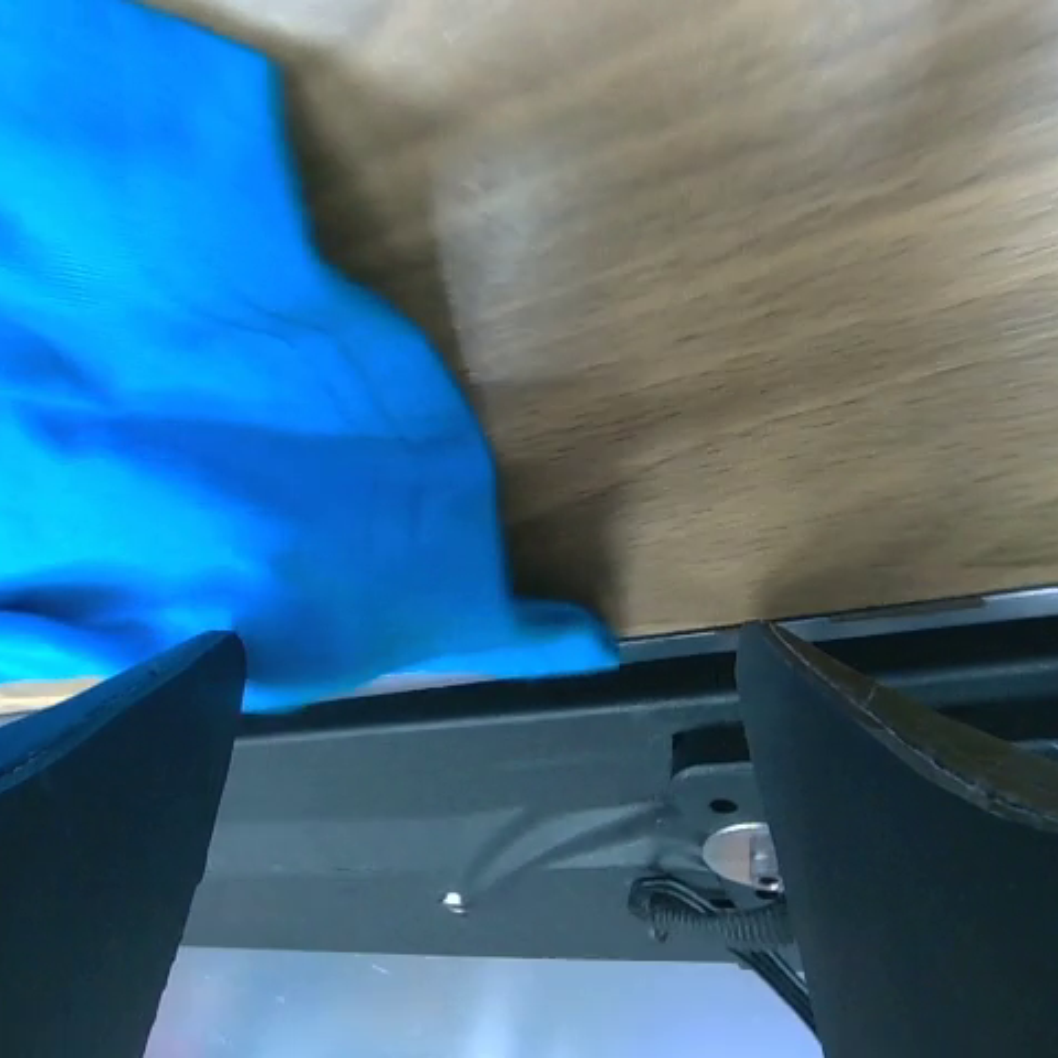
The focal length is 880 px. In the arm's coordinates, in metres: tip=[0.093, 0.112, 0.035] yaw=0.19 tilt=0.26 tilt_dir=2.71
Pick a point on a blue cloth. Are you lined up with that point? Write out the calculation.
Blue cloth: pixel (113, 428)
Where the gripper would land: (499, 609)
Gap right in the picture ~ -0.066 m
Gap up in the picture ~ 0.031 m
Picture right, in the arm's axes = (cos(yaw), sin(yaw)) = (cos(0.19), sin(0.19)) = (0.982, 0.189)
Picture up, in the arm's axes = (-sin(yaw), cos(yaw)) = (-0.189, 0.982)
Move = gap right * picture right + gap up * picture up = -0.066 * (0.982, 0.189) + 0.031 * (-0.189, 0.982) = (-0.071, 0.018) m
Goal = tip + move = (0.093, 0.112) + (-0.071, 0.018) = (0.022, 0.130) m
Distance to move = sqrt((-0.071)**2 + 0.018**2) = 0.073 m
Lined up (within 0.02 m)? 0.073 >= 0.02, so no
